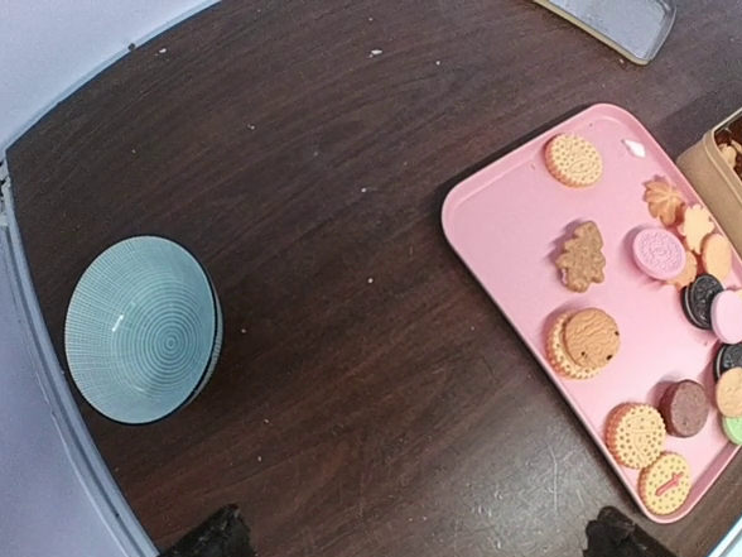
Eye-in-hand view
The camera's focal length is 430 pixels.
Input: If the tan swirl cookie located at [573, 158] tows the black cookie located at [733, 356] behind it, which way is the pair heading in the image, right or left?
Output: left
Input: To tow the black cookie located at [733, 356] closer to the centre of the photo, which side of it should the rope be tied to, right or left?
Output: left
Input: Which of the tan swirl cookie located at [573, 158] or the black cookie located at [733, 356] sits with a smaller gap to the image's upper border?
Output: the tan swirl cookie
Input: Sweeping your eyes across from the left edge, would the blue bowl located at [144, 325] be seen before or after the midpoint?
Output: before
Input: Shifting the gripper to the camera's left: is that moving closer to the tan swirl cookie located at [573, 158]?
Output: no
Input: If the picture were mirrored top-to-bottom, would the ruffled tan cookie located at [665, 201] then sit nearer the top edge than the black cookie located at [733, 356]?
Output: no
